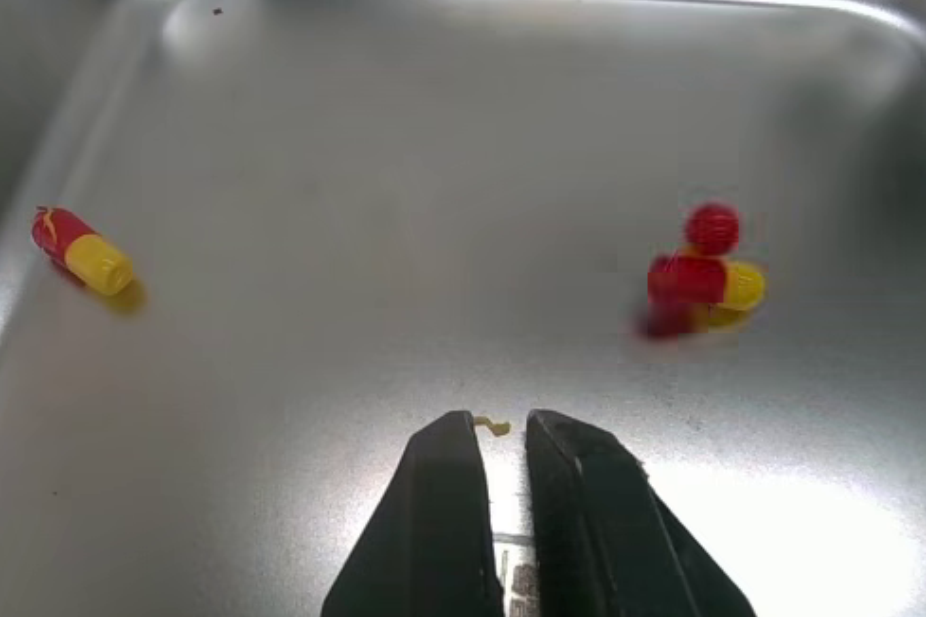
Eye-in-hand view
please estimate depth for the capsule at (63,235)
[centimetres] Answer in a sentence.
From the viewpoint of this photo, the capsule at (63,235) is 11.2 cm away.

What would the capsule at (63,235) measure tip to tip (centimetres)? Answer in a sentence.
Judging from the image, the capsule at (63,235) is about 1.7 cm long.

